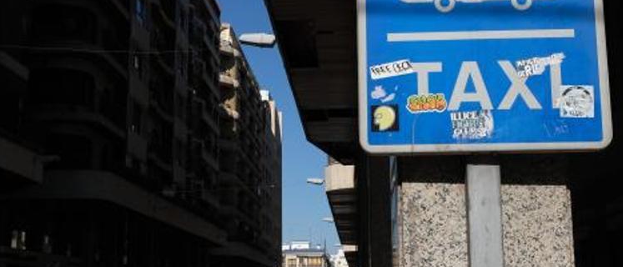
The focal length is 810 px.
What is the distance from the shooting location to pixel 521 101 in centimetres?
283

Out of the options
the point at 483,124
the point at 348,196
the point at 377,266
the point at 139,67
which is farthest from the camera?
the point at 139,67

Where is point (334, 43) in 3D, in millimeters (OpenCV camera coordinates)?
(297, -1141, 10459)

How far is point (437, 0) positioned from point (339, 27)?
7.02 meters

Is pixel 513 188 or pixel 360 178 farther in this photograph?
pixel 360 178

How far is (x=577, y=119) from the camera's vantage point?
2828mm

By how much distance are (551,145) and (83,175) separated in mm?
38712

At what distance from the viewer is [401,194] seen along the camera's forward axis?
2.98 metres

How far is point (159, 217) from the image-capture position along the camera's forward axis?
50.4 metres

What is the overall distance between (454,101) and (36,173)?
3236cm

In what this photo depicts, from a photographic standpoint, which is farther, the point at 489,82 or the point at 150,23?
the point at 150,23

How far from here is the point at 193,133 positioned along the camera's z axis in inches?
2640

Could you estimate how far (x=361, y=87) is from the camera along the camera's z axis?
290 cm

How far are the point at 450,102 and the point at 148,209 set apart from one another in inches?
1832

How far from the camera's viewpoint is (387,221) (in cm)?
623

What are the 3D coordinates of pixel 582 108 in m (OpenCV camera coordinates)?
(0.93, -0.09, 2.84)

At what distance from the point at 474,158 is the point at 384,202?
397 centimetres

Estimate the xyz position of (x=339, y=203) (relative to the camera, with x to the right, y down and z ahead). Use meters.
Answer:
(0.97, 2.37, 27.67)

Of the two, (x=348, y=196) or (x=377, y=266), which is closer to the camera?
(x=377, y=266)

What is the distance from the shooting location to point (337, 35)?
33.5ft

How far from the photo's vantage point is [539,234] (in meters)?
2.89

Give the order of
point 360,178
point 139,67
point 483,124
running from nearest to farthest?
point 483,124
point 360,178
point 139,67

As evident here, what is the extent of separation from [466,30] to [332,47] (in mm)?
7723
